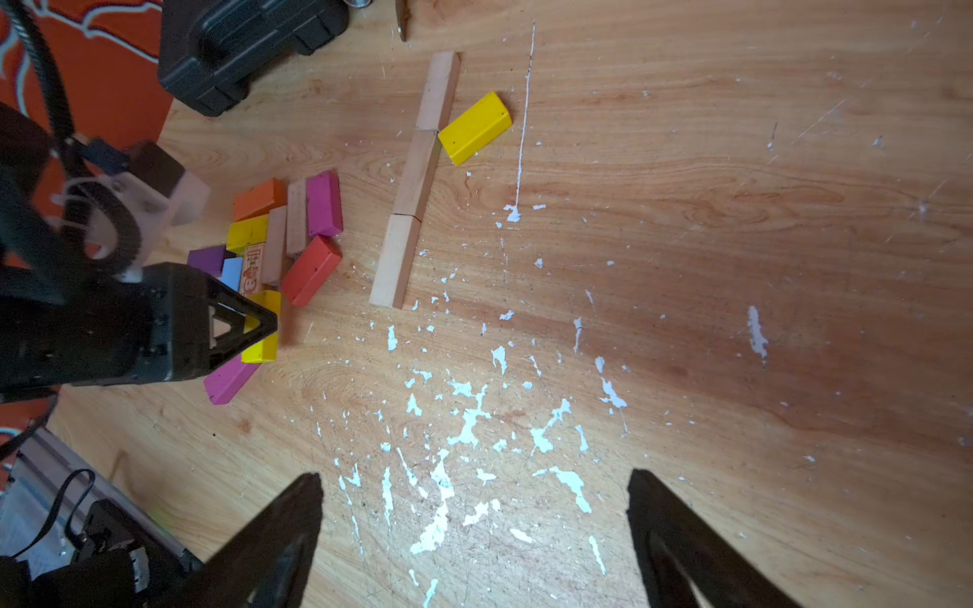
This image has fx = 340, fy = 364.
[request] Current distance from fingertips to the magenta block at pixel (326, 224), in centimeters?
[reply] 30 centimeters
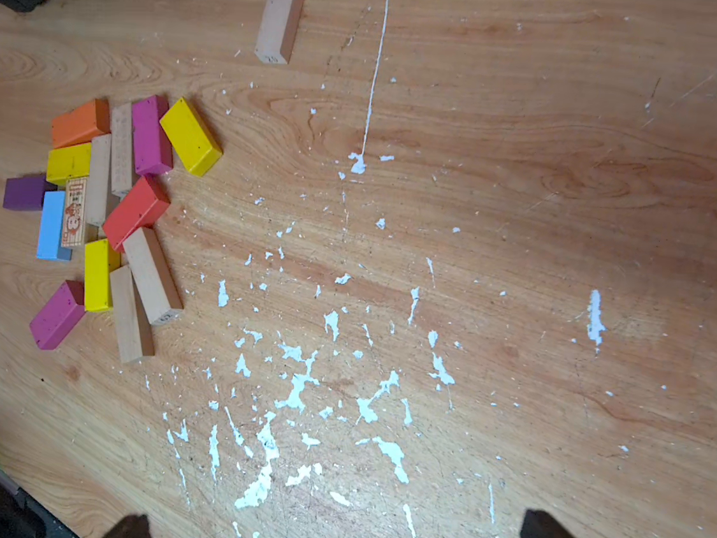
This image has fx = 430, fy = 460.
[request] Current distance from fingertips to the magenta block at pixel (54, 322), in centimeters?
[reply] 40 centimeters
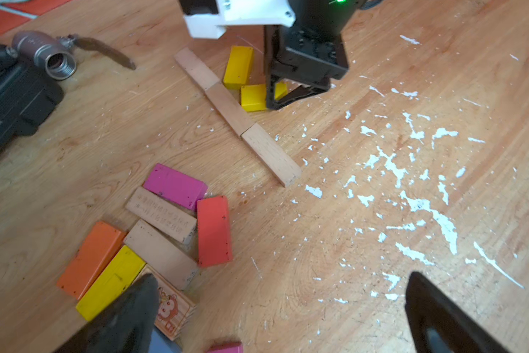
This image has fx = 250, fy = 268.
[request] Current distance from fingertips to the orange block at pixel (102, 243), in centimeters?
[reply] 23 centimeters
